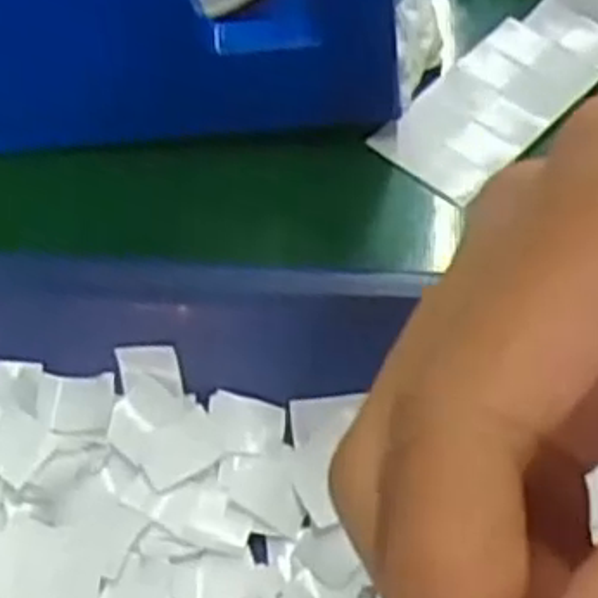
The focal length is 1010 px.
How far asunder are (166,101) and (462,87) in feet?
0.317

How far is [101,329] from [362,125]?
11.0 centimetres

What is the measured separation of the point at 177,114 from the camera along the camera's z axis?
0.307m

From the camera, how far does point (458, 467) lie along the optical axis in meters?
0.110

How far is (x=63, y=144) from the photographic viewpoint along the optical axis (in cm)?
31.6

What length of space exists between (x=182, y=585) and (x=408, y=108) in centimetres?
16.9

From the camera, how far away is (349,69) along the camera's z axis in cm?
29.6

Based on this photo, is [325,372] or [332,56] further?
[332,56]

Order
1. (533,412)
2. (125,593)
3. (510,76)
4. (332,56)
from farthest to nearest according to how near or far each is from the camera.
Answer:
(510,76) → (332,56) → (125,593) → (533,412)

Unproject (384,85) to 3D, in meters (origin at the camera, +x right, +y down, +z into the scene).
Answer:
(0.026, -0.064, 0.301)

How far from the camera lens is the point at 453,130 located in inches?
12.49

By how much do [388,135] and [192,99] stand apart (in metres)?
0.063

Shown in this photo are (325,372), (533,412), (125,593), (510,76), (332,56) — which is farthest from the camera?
(510,76)

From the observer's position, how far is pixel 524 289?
0.116 metres

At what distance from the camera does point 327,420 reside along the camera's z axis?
25.7 centimetres

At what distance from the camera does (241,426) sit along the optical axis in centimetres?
25.4

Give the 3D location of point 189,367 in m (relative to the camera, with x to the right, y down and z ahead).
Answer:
(-0.028, 0.017, 0.257)

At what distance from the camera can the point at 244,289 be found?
25.1cm

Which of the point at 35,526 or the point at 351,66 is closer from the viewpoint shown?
the point at 35,526

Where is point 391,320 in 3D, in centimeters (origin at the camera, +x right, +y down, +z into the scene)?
(2.3, 0.5, 25.0)

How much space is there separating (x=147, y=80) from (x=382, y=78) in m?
0.069

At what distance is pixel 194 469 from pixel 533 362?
150 millimetres

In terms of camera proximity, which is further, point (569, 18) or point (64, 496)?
point (569, 18)
